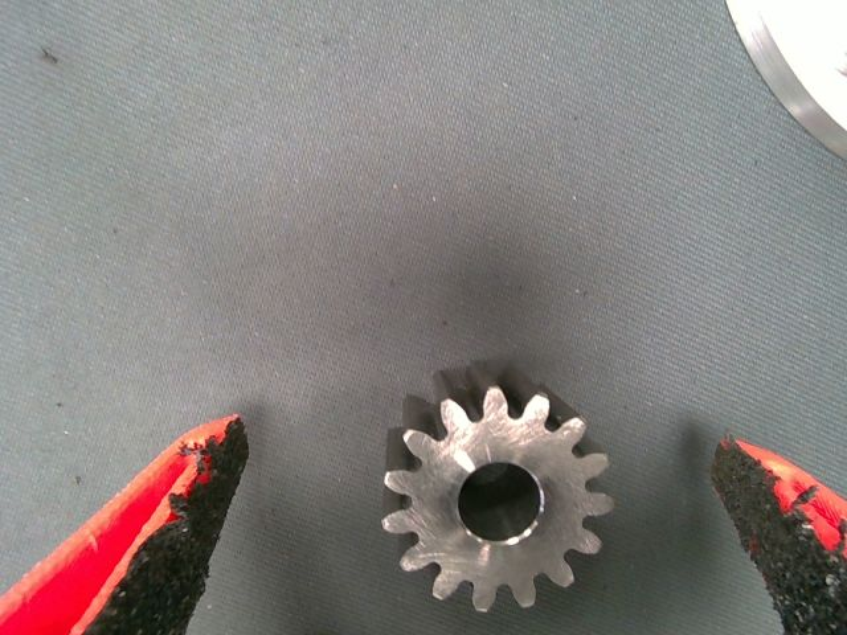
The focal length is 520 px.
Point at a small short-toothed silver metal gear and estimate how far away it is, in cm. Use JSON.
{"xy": [512, 449], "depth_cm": 9.2}
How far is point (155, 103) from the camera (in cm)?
10.6
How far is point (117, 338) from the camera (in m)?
0.11
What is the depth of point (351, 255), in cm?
11.1
